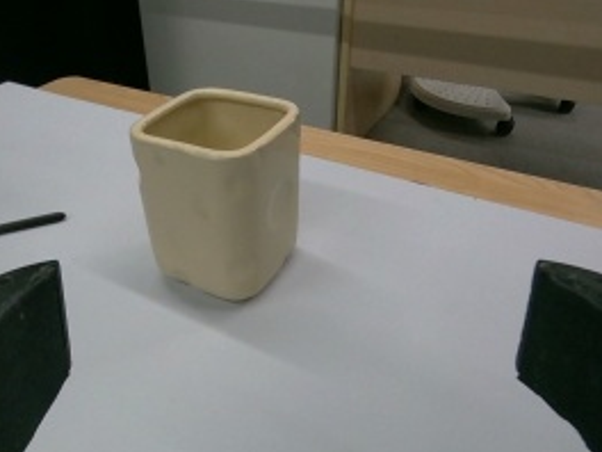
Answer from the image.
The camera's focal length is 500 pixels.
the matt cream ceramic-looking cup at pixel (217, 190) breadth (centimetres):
9.4
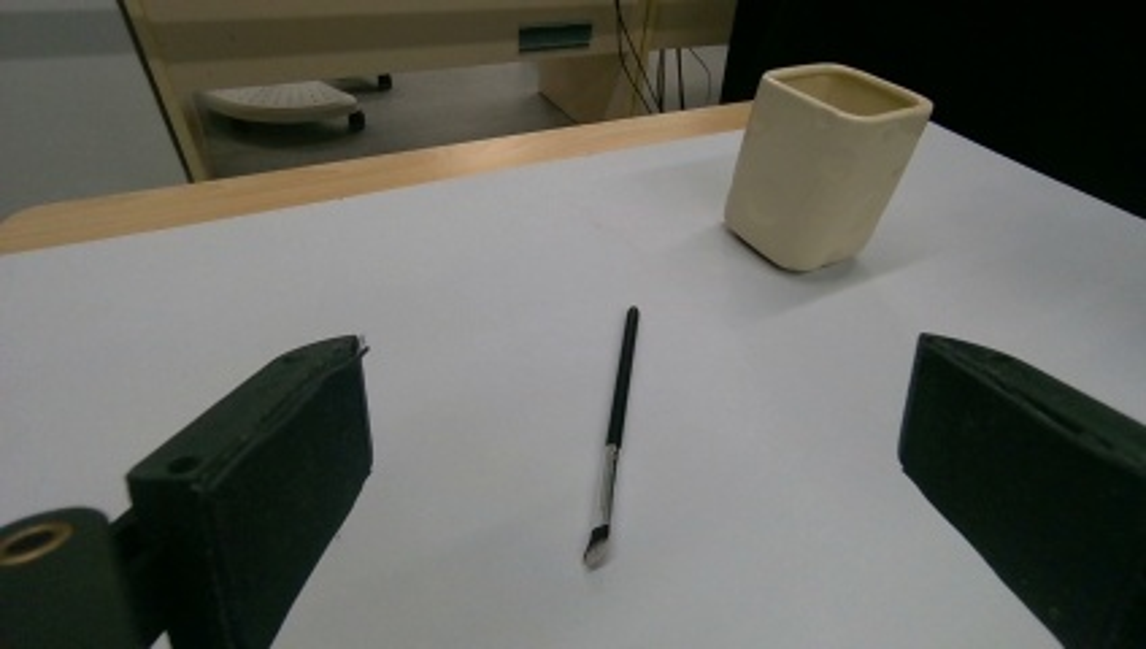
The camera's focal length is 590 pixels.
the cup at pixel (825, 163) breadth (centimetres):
9.7
